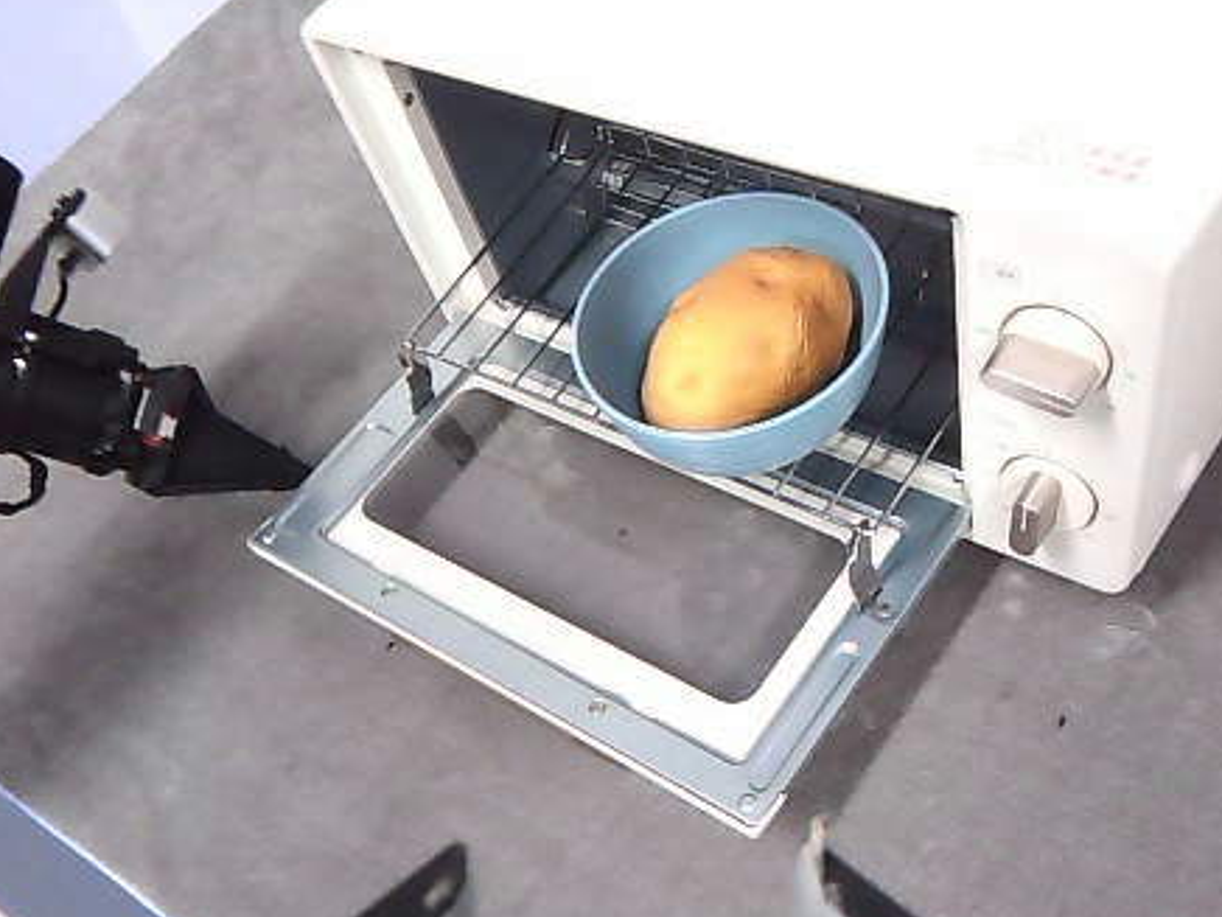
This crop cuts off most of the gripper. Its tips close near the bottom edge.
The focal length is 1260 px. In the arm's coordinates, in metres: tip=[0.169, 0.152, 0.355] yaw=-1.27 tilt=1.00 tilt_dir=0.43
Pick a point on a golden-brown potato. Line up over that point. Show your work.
Golden-brown potato: pixel (752, 337)
Spot straight below the gripper: below the image
Error right in the image ≈ 0.005 m
Error up in the image ≈ 0.298 m
Image right, in the arm's axes = (cos(yaw), sin(yaw)) = (cos(-1.27), sin(-1.27)) = (0.296, -0.955)
Image up, in the arm's axes = (-sin(yaw), cos(yaw)) = (0.955, 0.296)
Move = error right × image right + error up × image up = 0.005 × (0.296, -0.955) + 0.298 × (0.955, 0.296) = (0.286, 0.083) m
Goal = tip + move = (0.169, 0.152) + (0.286, 0.083) = (0.455, 0.235) m
Length of the move = √(0.286² + 0.083²) = 0.298 m
Lined up to begin with (within 0.02 m)? 0.298 ≥ 0.02, so no
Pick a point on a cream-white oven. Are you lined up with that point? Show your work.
Cream-white oven: pixel (1122, 130)
Spot straight below the gripper: below the image
Error right in the image ≈ 0.120 m
Error up in the image ≈ 0.277 m
Image right, in the arm's axes = (cos(yaw), sin(yaw)) = (cos(-1.27), sin(-1.27)) = (0.296, -0.955)
Image up, in the arm's axes = (-sin(yaw), cos(yaw)) = (0.955, 0.296)
Move = error right × image right + error up × image up = 0.120 × (0.296, -0.955) + 0.277 × (0.955, 0.296) = (0.300, -0.033) m
Goal = tip + move = (0.169, 0.152) + (0.300, -0.033) = (0.469, 0.119) m
Length of the move = √(0.300² + (-0.033)²) = 0.302 m
Lined up (within 0.02 m)? 0.302 ≥ 0.02, so no
